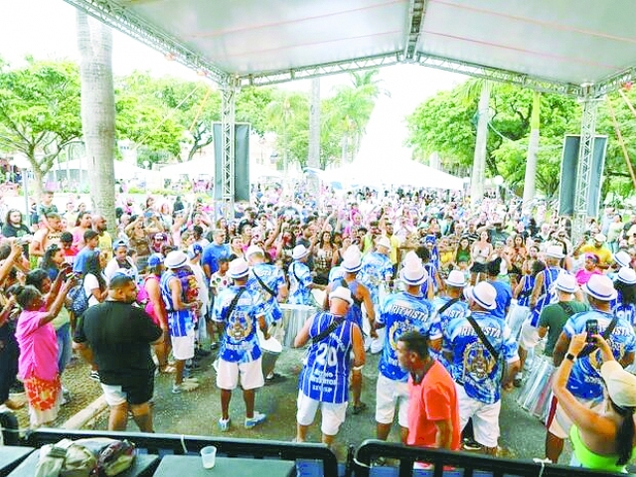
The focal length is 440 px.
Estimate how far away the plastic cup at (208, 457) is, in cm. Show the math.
Edges: (208, 445), (208, 469)
True size ≈ 10.3 cm
Apparent size = 469 − 445 = 24 px
Depth = focal length × true size / apparent size = 440 × 10.3 / 24 = 188.8 cm
